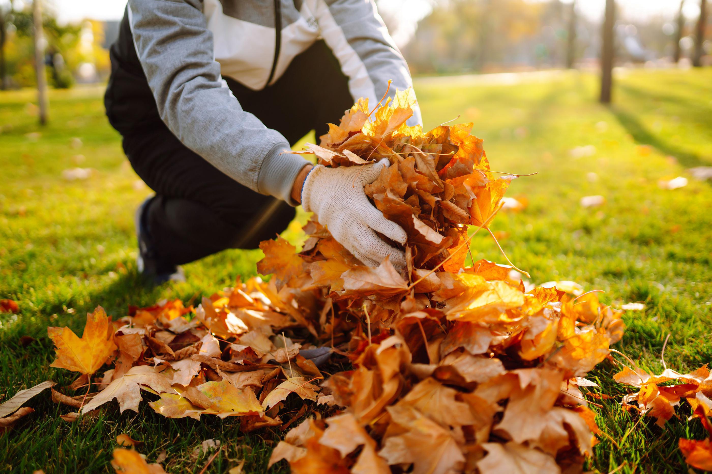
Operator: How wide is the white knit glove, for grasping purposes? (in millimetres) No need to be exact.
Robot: roughly 111 millimetres
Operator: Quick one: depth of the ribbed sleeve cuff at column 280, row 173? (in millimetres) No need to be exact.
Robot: roughly 757 millimetres
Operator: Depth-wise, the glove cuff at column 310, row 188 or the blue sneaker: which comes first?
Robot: the glove cuff
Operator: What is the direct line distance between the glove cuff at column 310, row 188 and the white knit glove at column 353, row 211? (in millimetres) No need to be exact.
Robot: roughly 80 millimetres
